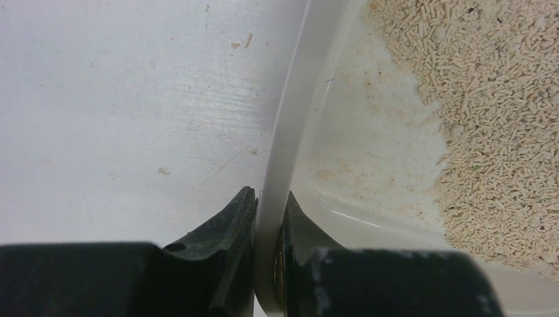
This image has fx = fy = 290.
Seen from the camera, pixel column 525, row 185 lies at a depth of 188 mm.
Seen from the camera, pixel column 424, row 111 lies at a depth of 174 mm.
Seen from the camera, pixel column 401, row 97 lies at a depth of 171 mm.
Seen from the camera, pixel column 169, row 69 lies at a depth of 174 mm.
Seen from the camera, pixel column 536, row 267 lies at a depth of 221 mm.
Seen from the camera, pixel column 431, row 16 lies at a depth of 147 mm.
